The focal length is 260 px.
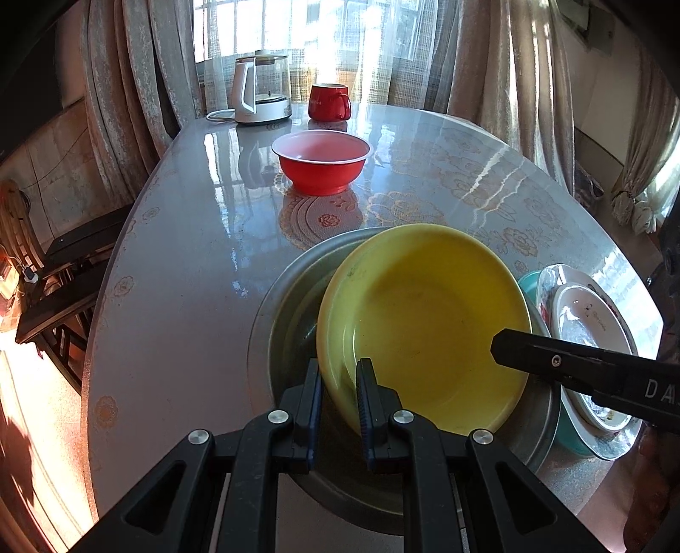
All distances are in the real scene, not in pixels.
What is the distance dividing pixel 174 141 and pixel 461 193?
0.586 meters

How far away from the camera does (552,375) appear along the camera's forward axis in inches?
3.27

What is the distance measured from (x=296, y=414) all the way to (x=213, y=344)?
0.375ft

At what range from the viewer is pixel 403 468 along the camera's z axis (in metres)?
0.062

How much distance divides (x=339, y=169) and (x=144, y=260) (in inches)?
8.61

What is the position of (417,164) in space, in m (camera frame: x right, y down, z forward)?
(0.129, -0.211, 0.367)

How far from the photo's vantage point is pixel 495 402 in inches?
4.32

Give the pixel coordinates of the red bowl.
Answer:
(321,162)

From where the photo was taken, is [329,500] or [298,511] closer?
[329,500]

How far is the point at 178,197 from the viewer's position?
0.276 meters

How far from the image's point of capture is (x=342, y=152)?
0.979 ft

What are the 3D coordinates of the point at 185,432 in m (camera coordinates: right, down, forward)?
(-0.095, 0.085, 0.127)

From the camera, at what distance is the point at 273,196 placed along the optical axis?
0.276 meters

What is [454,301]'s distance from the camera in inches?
5.70

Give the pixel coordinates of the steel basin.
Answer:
[272,340]

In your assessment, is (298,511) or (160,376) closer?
(298,511)

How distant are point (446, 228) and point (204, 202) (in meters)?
0.269

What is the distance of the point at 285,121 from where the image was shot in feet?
1.537

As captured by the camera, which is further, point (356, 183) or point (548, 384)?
point (356, 183)

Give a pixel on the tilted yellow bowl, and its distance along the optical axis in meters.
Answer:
(425, 319), 0.145 meters
